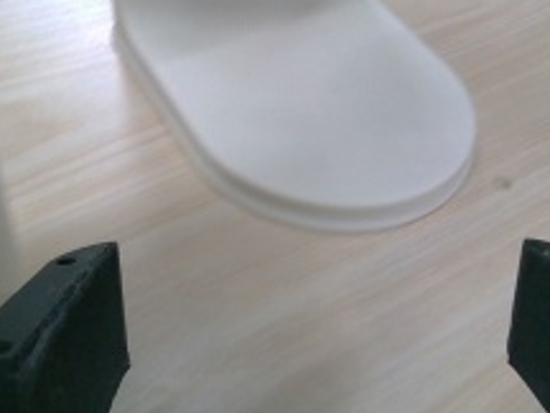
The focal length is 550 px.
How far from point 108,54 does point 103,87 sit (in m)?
0.019

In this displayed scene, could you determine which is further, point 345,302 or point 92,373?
point 345,302

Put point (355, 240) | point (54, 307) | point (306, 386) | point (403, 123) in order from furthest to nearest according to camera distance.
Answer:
point (403, 123), point (355, 240), point (306, 386), point (54, 307)

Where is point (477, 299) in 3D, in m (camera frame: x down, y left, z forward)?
(0.028, -0.059, 0.162)

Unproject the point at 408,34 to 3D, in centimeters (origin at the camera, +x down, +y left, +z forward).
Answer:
(-7.0, -5.5, 23.2)

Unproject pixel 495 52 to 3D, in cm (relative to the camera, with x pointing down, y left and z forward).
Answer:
(-6.6, -9.4, 24.2)

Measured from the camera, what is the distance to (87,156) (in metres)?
0.178

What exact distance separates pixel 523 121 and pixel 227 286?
5.35 inches

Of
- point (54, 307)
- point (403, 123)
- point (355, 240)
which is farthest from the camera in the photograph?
point (403, 123)

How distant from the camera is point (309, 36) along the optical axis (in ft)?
0.727

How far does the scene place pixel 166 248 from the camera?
0.525ft

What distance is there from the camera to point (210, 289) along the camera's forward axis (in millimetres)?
154

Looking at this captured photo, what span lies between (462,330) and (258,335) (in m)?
0.058

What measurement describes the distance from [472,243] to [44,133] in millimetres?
143

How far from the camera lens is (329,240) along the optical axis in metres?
0.169

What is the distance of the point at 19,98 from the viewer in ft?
0.626

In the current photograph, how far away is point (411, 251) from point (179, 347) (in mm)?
76

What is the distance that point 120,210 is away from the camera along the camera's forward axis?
0.167 metres

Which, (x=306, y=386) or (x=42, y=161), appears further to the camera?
(x=42, y=161)

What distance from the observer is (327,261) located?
0.539 feet

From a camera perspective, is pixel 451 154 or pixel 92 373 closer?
pixel 92 373

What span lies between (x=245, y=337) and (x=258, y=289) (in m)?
0.015

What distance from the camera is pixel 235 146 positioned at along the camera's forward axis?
0.184 metres
